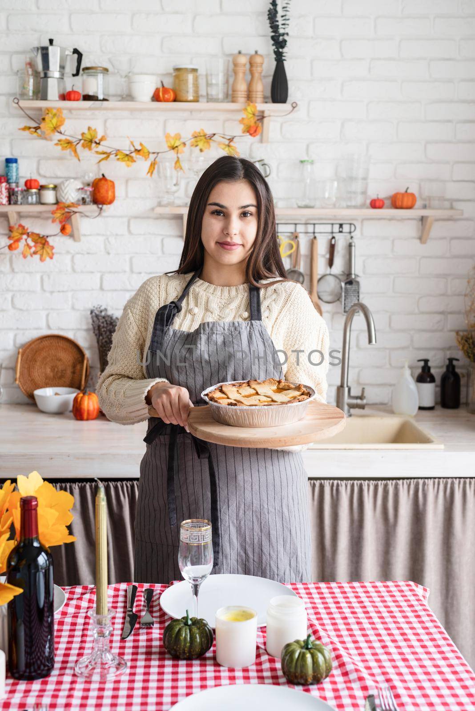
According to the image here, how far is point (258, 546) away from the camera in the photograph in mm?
1720

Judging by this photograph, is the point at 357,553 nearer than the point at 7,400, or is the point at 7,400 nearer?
the point at 357,553

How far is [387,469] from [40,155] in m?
1.87

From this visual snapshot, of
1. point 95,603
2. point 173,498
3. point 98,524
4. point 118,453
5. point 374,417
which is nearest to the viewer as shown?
point 98,524

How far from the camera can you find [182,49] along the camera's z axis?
286 cm

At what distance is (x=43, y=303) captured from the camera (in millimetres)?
3010

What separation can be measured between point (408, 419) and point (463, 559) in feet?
1.97

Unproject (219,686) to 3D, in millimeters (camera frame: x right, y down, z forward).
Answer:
(-27, 488, 1044)

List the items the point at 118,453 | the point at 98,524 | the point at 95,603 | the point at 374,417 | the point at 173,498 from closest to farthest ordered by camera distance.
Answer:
the point at 98,524 → the point at 95,603 → the point at 173,498 → the point at 118,453 → the point at 374,417

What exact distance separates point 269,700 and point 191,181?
7.47ft

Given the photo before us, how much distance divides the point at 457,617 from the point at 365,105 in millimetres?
2006

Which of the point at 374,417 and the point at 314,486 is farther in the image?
the point at 374,417

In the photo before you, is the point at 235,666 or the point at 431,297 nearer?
the point at 235,666

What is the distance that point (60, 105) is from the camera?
276 centimetres

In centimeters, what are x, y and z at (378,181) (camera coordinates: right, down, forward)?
(59, -73, 298)

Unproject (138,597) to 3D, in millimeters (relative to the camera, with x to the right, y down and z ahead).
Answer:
(-185, 453, 1321)

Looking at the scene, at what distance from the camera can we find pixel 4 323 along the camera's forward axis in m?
3.01

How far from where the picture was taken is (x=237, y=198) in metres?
1.75

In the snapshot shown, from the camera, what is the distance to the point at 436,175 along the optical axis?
9.77ft

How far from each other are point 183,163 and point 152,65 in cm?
41

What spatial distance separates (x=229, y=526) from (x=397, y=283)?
167 cm

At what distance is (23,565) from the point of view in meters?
1.02

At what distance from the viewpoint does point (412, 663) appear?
1.12 m
